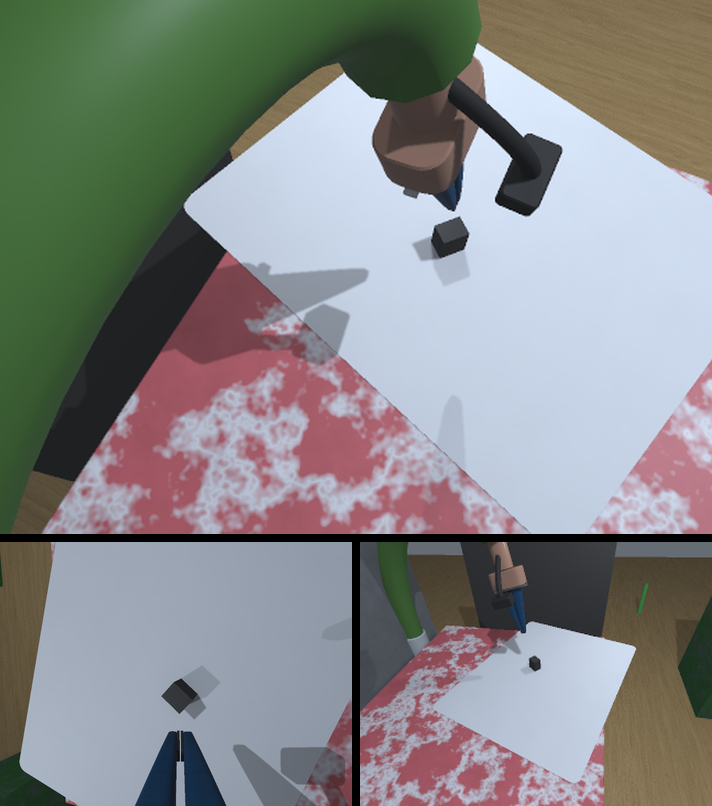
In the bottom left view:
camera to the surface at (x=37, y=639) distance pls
roughly 1376 mm
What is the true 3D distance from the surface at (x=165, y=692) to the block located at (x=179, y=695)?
roughly 17 mm
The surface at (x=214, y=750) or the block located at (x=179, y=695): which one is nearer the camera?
the block located at (x=179, y=695)
